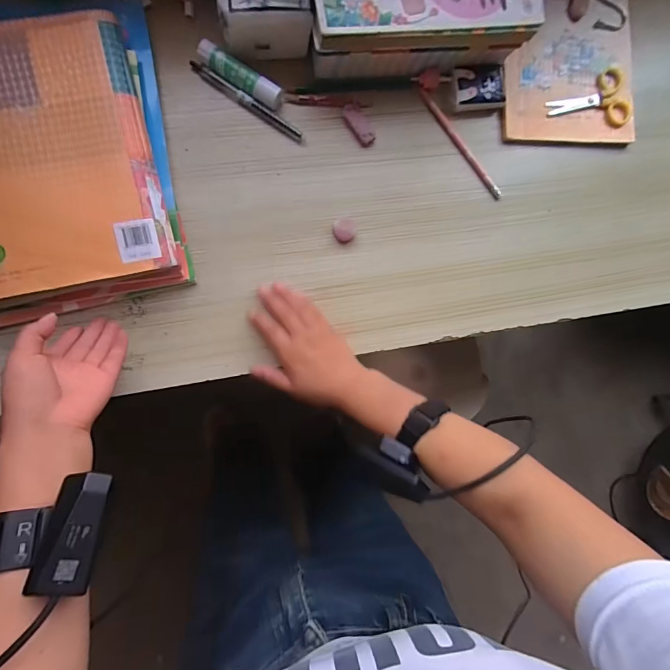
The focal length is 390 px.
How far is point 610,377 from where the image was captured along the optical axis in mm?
1232

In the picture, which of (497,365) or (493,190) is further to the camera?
(497,365)

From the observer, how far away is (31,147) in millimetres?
380

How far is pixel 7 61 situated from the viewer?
1.227 ft

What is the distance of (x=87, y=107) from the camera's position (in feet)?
1.263

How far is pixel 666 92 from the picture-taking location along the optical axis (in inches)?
21.73

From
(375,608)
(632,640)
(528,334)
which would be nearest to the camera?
(632,640)

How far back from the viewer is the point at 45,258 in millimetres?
387

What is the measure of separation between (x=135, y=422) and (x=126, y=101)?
39.0 cm

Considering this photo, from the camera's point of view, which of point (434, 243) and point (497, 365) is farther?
point (497, 365)

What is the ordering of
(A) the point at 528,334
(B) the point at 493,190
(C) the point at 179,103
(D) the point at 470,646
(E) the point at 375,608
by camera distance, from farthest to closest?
(A) the point at 528,334
(B) the point at 493,190
(C) the point at 179,103
(E) the point at 375,608
(D) the point at 470,646

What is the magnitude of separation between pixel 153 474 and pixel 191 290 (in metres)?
0.281

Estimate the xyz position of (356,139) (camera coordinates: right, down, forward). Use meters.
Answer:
(0.026, -0.235, 0.465)

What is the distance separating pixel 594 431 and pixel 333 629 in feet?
4.299

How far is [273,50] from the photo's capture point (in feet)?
1.424

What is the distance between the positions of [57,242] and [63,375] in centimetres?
14.0

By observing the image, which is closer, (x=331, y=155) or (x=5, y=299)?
(x=5, y=299)

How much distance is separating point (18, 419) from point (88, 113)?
0.299 m

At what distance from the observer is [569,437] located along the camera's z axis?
1328 mm

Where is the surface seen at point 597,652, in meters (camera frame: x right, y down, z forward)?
(0.140, 0.169, 0.206)

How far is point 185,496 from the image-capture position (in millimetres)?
567

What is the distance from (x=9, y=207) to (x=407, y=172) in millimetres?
430

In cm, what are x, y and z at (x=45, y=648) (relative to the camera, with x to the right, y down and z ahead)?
(-17.5, 19.0, 23.4)
